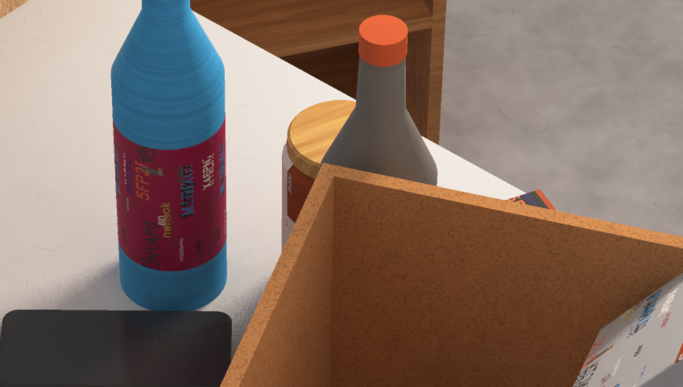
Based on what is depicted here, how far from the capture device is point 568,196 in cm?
329.2

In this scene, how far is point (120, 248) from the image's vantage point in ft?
6.574

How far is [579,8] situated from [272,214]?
60.08 inches

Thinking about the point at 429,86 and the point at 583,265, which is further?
the point at 429,86

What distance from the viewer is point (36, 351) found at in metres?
1.967

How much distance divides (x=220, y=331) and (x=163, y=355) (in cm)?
4.5

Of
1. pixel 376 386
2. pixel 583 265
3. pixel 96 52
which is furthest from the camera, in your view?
pixel 96 52

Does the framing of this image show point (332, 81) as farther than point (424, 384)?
Yes

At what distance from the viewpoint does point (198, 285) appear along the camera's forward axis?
200.1 centimetres

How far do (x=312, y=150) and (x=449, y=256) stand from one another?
16.6 cm

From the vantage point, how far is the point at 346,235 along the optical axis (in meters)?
1.815

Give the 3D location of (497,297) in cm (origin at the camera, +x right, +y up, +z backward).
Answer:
(9.8, -6.5, -181.2)

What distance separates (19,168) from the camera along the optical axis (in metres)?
2.123

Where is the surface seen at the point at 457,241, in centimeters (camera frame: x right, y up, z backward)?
(7.2, -3.0, -179.2)

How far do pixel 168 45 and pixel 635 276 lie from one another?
34.5 centimetres

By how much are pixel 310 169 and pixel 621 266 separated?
25.5cm

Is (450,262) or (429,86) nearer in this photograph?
(450,262)

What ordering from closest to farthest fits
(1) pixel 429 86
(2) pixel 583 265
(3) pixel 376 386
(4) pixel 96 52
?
(2) pixel 583 265 < (3) pixel 376 386 < (4) pixel 96 52 < (1) pixel 429 86

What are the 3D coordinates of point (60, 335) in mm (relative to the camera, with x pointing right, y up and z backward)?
(-194, -98, -1979)

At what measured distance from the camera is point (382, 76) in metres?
1.772

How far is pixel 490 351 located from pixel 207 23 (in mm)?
516

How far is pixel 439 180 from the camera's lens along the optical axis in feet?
6.963

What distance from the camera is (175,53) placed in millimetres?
1878
